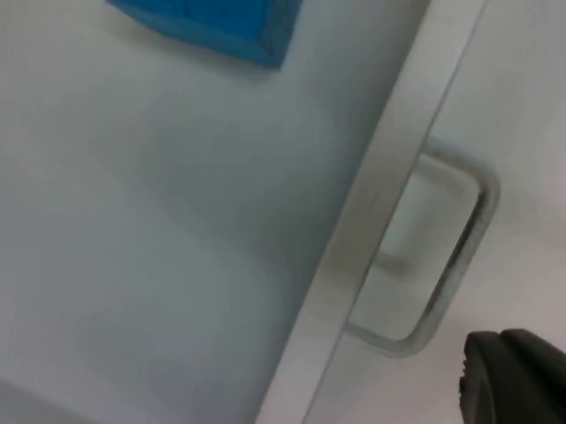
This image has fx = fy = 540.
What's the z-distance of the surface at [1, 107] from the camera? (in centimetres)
approx. 24.9 cm

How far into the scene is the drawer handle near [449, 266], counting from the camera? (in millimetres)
approx. 197 mm

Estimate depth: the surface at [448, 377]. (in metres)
approx. 0.198 m

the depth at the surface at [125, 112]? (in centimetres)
approx. 23.2 cm

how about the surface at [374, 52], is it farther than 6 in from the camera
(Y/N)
Y

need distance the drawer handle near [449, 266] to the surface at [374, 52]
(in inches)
approx. 3.3 in

